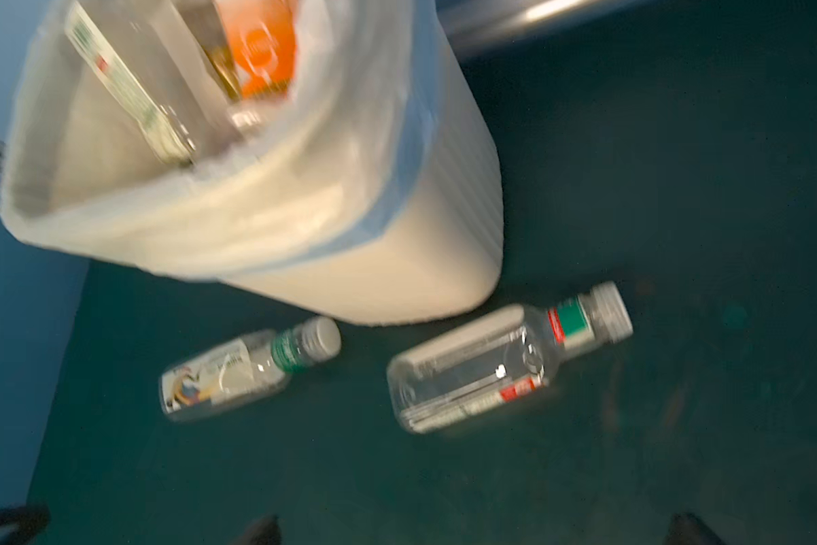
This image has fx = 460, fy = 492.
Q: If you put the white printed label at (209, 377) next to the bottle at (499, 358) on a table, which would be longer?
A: The bottle.
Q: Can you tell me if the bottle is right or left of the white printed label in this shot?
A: Right.
